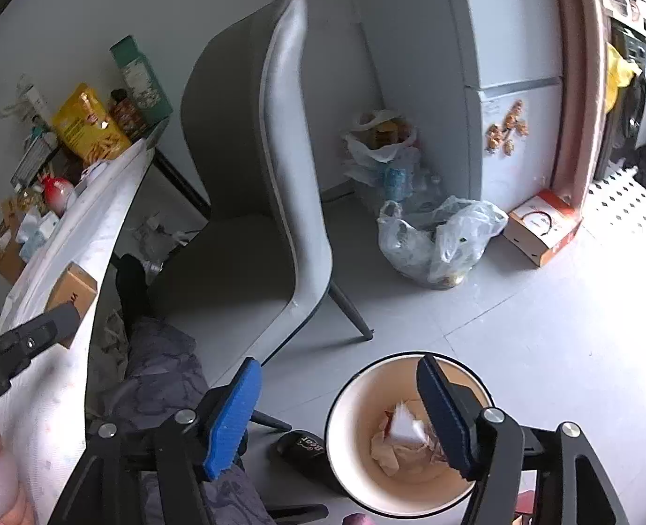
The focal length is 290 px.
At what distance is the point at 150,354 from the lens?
0.351 m

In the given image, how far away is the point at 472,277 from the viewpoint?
2.828ft

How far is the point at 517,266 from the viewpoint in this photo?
0.825 meters

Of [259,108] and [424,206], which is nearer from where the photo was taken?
[259,108]

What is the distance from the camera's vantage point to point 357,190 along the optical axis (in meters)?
1.193

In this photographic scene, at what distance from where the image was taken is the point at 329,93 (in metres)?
0.942

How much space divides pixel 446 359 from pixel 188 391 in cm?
34.1

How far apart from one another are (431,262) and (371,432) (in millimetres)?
519

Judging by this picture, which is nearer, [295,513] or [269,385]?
[295,513]

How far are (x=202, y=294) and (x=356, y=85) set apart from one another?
2.980 ft

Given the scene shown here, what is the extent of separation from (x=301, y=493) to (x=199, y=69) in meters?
1.099

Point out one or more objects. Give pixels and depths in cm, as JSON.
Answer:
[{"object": "black slipper", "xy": [307, 455], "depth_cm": 62.3}, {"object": "bin", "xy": [361, 385], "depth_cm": 39.8}]

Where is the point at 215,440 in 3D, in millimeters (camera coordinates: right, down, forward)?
(-30, 48, 64)

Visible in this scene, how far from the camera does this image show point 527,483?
42.8cm

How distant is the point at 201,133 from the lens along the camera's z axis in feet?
1.908

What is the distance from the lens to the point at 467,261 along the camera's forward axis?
0.779m

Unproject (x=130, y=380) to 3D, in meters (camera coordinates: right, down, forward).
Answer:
(-0.239, 0.137, 0.273)

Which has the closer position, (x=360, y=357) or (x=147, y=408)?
(x=147, y=408)
